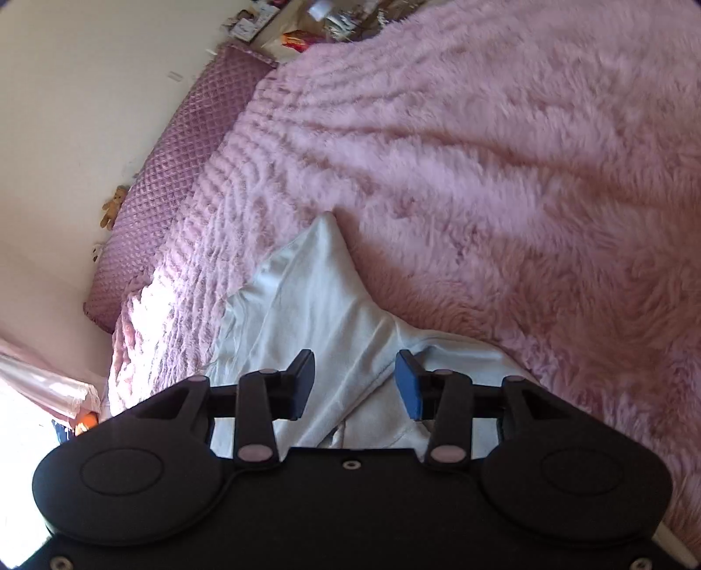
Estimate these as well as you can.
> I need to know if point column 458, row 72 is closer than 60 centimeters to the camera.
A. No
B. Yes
B
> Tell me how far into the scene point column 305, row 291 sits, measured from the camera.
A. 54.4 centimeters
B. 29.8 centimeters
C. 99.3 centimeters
B
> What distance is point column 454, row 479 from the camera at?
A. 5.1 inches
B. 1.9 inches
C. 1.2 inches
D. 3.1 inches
B
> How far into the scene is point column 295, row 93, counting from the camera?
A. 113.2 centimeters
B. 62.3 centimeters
A
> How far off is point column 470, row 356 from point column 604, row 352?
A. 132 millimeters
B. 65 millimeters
B
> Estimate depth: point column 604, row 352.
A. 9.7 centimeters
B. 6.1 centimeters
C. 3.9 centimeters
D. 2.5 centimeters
A
